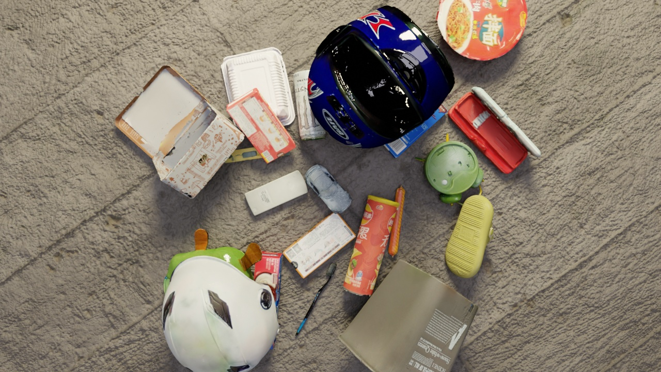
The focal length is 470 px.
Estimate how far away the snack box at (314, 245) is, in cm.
106.2
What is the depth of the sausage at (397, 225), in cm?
106.9
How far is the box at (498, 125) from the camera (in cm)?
102.7
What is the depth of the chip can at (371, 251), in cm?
104.5
